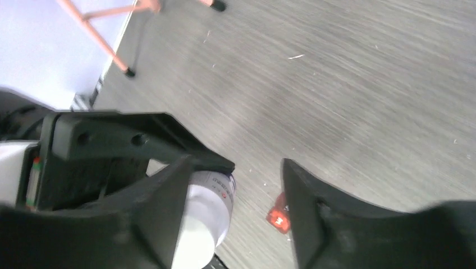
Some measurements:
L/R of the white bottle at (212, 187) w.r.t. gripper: left
